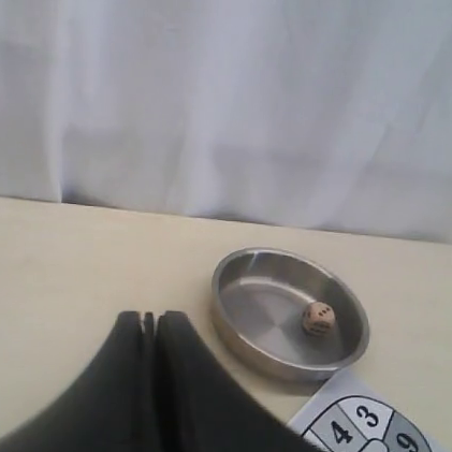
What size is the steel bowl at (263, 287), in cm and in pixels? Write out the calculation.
Physical size: about 17.2 cm
Opposite edges: (213, 279), (362, 354)
Apparent size = sqrt((362 - 213)^2 + (354 - 279)^2) = 167 px
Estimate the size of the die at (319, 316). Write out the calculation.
Physical size: about 4.0 cm
Opposite edges: (313, 335), (324, 303)
Apparent size = sqrt((324 - 313)^2 + (335 - 303)^2) = 34 px
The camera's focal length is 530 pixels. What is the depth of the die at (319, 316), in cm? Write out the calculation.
Distance = focal length * physical size / apparent size = 530 * 4.0 / 34 = 62.4 cm
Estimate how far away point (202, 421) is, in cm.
7.2
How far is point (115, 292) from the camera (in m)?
0.607
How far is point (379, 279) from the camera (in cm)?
72.7
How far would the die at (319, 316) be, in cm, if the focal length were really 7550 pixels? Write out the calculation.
Distance = focal length * physical size / apparent size = 7550 * 4.0 / 34 = 888.2 cm
